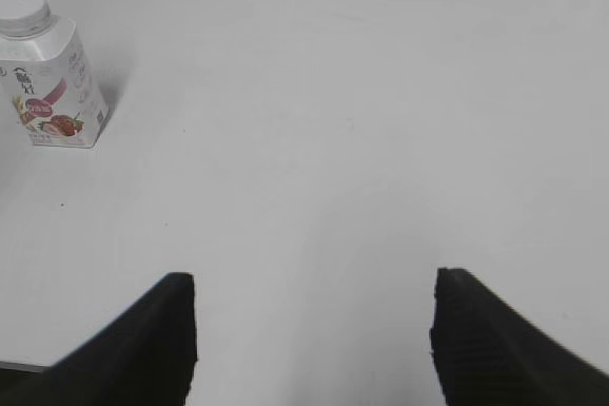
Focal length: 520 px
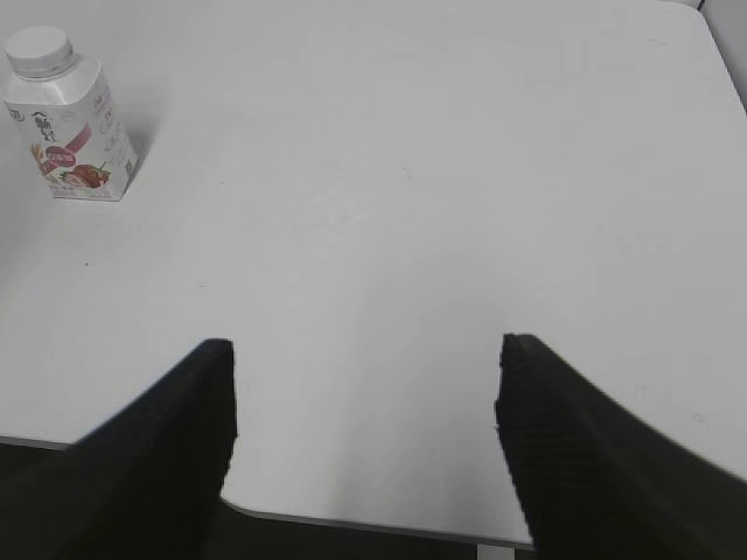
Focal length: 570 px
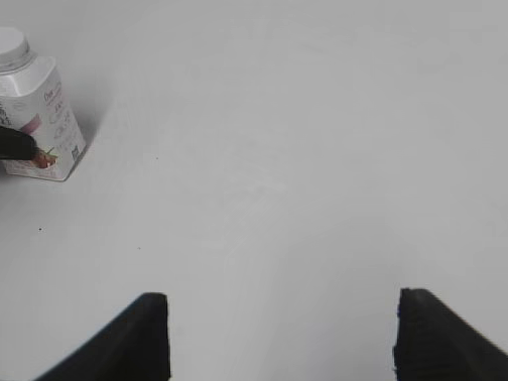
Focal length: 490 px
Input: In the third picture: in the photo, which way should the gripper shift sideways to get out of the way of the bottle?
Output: right
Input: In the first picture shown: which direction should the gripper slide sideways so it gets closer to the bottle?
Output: left
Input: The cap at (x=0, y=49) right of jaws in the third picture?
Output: nope
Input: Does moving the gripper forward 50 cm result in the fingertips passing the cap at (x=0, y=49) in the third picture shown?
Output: yep
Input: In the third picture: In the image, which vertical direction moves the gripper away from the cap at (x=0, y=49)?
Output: down
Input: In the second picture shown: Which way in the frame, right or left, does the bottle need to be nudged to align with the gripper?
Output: right
